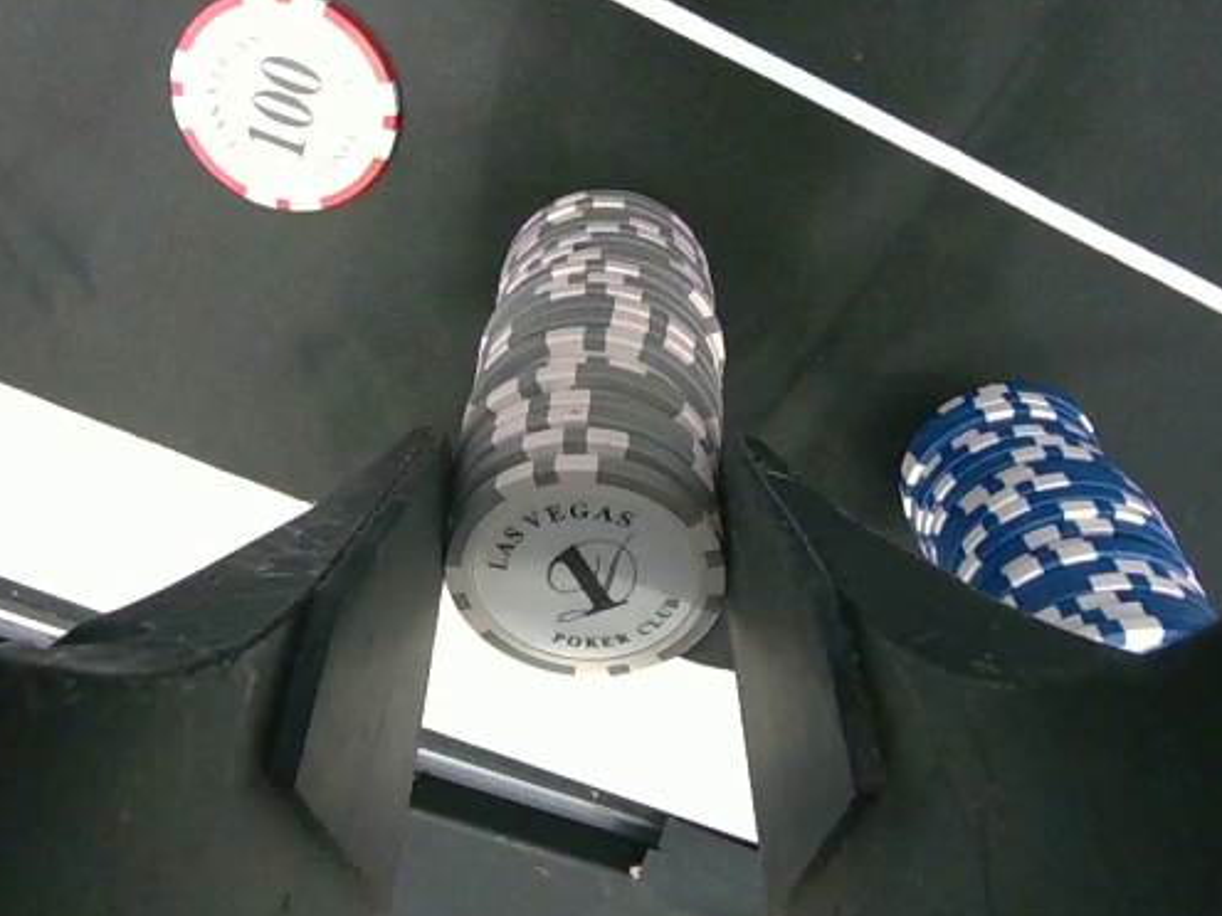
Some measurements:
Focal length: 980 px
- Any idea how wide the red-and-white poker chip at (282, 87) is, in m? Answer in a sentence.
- Edge to edge, the red-and-white poker chip at (282, 87) spans 0.04 m.
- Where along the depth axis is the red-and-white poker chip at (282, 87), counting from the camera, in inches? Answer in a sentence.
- Relative to the camera, the red-and-white poker chip at (282, 87) sits at a depth of 7 in.
